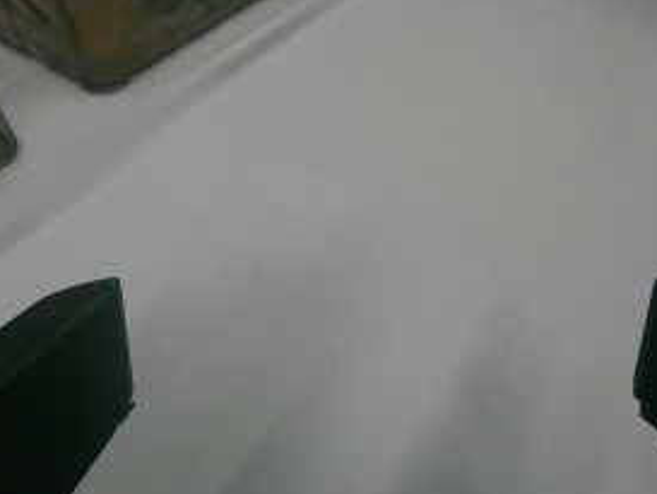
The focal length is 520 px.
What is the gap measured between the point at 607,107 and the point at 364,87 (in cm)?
10.9

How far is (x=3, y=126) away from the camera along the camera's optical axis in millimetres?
178

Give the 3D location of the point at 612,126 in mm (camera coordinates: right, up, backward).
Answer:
(123, 52, -224)

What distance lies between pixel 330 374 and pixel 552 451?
6.2 centimetres

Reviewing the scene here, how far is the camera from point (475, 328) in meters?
0.156

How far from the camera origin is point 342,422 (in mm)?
136

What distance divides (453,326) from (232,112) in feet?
0.399

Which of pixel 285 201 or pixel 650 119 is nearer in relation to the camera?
pixel 285 201

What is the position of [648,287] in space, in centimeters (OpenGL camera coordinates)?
(10.6, -1.4, -17.0)

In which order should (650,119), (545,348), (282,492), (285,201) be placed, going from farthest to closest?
(650,119)
(285,201)
(545,348)
(282,492)

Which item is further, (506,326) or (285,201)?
(285,201)

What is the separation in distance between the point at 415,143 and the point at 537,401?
10.8 centimetres

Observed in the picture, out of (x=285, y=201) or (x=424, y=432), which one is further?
(x=285, y=201)

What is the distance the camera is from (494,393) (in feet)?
0.471

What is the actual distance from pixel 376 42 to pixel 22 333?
22.3 cm

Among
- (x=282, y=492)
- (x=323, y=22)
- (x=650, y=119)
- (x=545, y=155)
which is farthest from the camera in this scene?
(x=323, y=22)

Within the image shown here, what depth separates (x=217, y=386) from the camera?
0.140m

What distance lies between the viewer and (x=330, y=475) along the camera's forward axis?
0.128 m

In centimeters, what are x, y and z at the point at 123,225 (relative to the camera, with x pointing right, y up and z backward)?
(-6.7, 0.7, -17.2)

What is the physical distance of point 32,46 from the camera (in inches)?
8.37

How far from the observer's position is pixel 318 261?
0.168 meters

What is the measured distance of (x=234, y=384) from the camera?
0.461 feet
